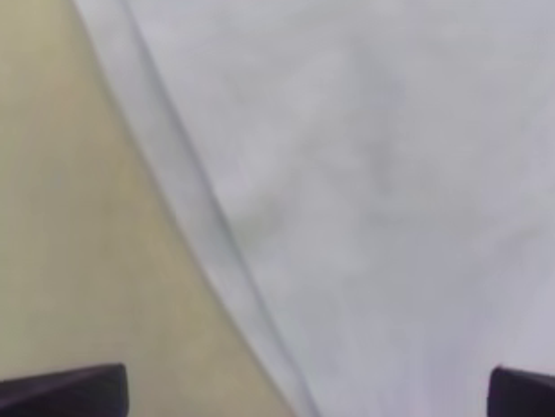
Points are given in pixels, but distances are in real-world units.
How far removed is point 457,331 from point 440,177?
0.192 feet

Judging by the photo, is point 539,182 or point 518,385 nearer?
point 518,385

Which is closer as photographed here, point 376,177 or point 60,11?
point 60,11

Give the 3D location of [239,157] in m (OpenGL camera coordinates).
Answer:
(-0.012, 0.016, -0.191)

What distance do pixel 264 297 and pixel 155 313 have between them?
0.120 ft

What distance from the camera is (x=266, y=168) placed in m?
0.19

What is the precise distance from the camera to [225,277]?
0.20 metres

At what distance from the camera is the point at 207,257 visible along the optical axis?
7.78 inches

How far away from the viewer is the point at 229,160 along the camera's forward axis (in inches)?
7.53

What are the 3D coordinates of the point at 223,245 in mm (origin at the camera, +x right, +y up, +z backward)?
(-17, -12, -197)

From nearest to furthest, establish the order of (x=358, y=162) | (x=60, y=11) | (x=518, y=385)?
(x=518, y=385) → (x=60, y=11) → (x=358, y=162)

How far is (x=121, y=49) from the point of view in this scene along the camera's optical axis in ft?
0.59

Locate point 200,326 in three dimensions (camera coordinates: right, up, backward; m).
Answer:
(-0.026, -0.039, -0.203)

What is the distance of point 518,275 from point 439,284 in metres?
0.03

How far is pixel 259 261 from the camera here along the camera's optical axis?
0.657ft

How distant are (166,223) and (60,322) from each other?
0.164 ft

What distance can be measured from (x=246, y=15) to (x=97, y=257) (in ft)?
0.29

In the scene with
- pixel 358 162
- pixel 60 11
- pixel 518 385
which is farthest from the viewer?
pixel 358 162

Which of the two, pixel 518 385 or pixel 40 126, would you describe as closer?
pixel 518 385

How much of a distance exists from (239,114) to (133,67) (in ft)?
0.12

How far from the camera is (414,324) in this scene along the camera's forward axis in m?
0.21

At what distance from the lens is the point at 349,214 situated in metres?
0.20

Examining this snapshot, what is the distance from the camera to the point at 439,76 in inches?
7.64
